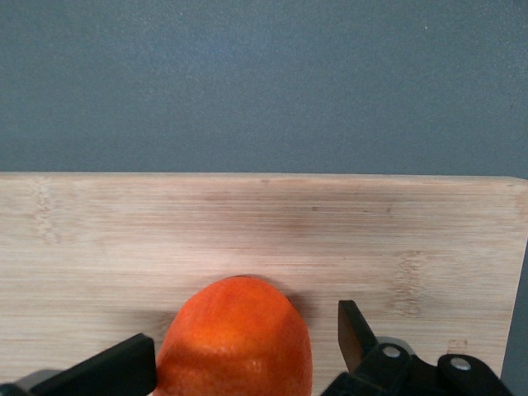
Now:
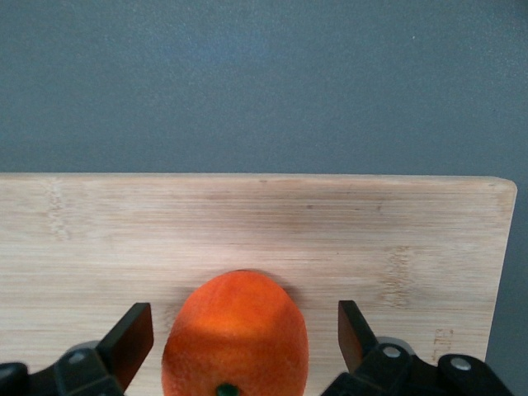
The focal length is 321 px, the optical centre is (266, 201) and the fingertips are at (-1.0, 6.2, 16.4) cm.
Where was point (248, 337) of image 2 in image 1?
[247, 349]
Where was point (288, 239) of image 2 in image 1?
[291, 243]
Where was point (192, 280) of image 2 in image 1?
[189, 286]
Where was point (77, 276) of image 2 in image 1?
[66, 282]
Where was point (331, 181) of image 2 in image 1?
[337, 182]
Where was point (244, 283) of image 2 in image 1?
[243, 290]
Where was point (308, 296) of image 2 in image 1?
[312, 304]
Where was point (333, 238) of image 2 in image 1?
[340, 242]
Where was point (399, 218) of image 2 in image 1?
[410, 220]
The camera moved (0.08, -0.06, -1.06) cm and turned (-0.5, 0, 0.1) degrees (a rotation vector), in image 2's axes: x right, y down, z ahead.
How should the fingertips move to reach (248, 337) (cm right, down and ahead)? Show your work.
Match in image 1: (247, 349)
Lens distortion: small
With the camera's turn undone = (247, 349) rotated by (0.5, 0, -0.1) degrees = (247, 346)
Disparity in y = 346 - 337 = 9 px, too small to triangulate
Depth ~ 13.0 cm
Right of the camera = (x - centre x) * depth / focal length = (248 - 266) * 13.0 / 321 = -0.7 cm
Down from the camera = (y - centre y) * depth / focal length = (337 - 201) * 13.0 / 321 = 5.5 cm
Offset = (right, down, depth) - fingertips = (-0.7, 5.5, 13.0) - (-1.0, 6.2, 16.4) = (0.3, -0.7, -3.4) cm
Would closing now pinch that exact spot? maybe
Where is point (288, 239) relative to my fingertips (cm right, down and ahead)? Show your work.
Match in image 1: (291, 243)
Lens distortion: small
With the camera's turn undone = (291, 243) rotated by (0.5, 0, -0.1) degrees = (291, 240)
Disparity in x = 291 - 288 = 3 px, too small to triangulate
Depth ~ 16.7 cm
Right of the camera = (x - centre x) * depth / focal length = (288 - 266) * 16.7 / 321 = 1.1 cm
Down from the camera = (y - centre y) * depth / focal length = (239 - 201) * 16.7 / 321 = 2.0 cm
Offset = (right, down, depth) - fingertips = (1.1, 2.0, 16.7) - (-1.0, 6.2, 16.4) = (2.1, -4.2, 0.3) cm
Would closing now pinch that exact spot? no
